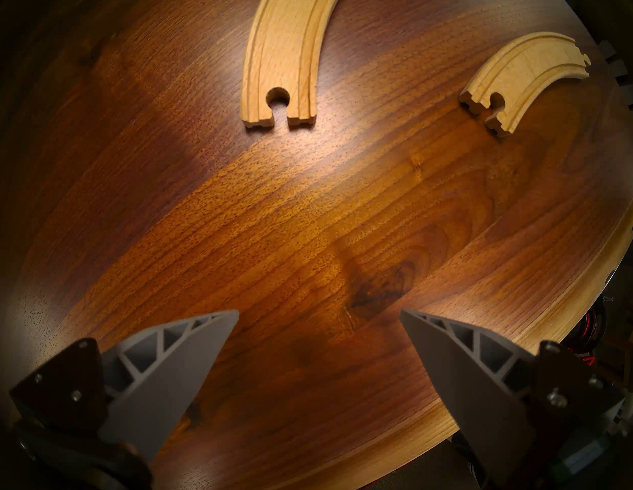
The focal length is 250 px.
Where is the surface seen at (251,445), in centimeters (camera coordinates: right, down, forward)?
(-4.7, 14.5, 15.8)

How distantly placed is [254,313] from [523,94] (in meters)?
0.222

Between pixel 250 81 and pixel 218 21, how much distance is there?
0.180 feet

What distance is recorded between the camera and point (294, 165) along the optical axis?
0.454 feet

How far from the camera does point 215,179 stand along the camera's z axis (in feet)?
0.447

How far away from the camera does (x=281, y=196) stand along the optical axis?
14.0 cm

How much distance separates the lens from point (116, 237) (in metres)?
0.136

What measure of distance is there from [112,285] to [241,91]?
5.54 inches

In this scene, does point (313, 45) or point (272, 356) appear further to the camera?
point (272, 356)

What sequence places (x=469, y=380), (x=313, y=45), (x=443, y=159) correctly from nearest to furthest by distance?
1. (x=469, y=380)
2. (x=313, y=45)
3. (x=443, y=159)

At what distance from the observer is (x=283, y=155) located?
13.7cm

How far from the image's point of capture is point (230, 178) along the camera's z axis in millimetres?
137

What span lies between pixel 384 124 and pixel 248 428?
0.216 metres

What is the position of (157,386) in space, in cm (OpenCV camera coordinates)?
(-4.5, 4.0, 6.2)

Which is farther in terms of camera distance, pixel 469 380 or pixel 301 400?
pixel 301 400

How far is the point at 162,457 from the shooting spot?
156 mm

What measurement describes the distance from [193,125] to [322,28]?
0.090 m

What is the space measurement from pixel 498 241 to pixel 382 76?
0.129 metres

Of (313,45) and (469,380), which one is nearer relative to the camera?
(469,380)

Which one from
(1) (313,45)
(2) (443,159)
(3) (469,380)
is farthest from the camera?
(2) (443,159)

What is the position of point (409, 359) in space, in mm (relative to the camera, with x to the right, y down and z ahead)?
(62, 76, 158)

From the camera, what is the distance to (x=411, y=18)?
0.131 metres

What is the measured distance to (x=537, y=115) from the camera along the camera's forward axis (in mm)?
144
